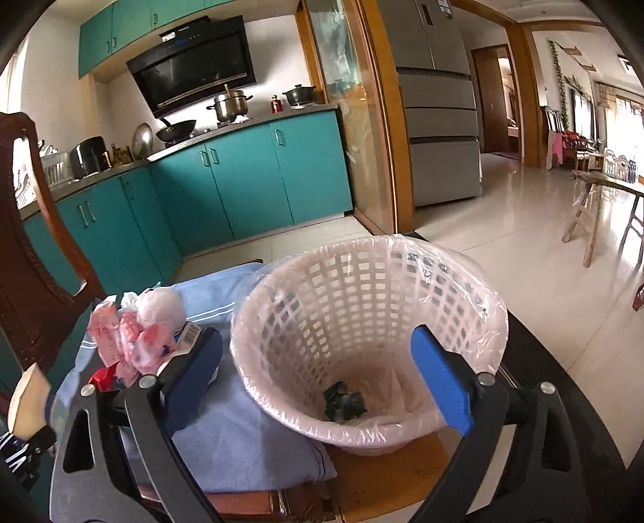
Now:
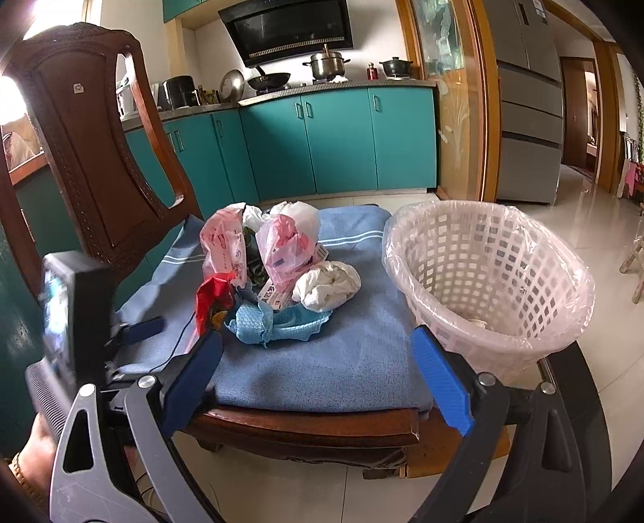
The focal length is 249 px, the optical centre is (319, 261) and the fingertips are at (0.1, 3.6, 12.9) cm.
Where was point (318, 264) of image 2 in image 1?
[176, 352]
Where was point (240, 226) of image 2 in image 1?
[116, 319]
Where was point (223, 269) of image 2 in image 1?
[112, 360]
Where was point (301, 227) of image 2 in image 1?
[158, 316]
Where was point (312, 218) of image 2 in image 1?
[170, 304]
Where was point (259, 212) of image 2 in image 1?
[133, 299]
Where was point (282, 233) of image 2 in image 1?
[132, 331]
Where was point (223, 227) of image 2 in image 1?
[103, 321]
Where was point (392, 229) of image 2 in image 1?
[239, 303]
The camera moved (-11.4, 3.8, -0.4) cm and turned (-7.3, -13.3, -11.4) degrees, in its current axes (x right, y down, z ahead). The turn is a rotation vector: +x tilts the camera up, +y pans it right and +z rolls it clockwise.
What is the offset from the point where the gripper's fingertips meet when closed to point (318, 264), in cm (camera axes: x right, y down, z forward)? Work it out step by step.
Same point in image 1: (176, 352)
Lens distortion: too large to triangulate
Depth ≈ 25.5 cm
Right of the camera = (x - centre x) · depth / focal length = (318 - 319) · 25.5 / 249 = -0.1 cm
Down from the camera = (y - centre y) · depth / focal length = (264 - 261) · 25.5 / 249 = 0.3 cm
From the fingertips = (right, down, depth) - fingertips = (-0.1, 0.3, 25.5) - (0.1, 3.6, 12.9) = (-0.2, -3.3, 12.6) cm
Between the fingers? no
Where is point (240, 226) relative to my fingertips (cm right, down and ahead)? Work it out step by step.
Same point in image 1: (116, 319)
Lens distortion: too large to triangulate
Depth ≈ 31.0 cm
Right of the camera ≈ -10.3 cm
Down from the camera ≈ -4.5 cm
From the fingertips = (right, down, depth) - fingertips = (-10.3, -4.5, 31.0) - (0.1, 3.6, 12.9) = (-10.4, -8.1, 18.1) cm
Between the fingers? no
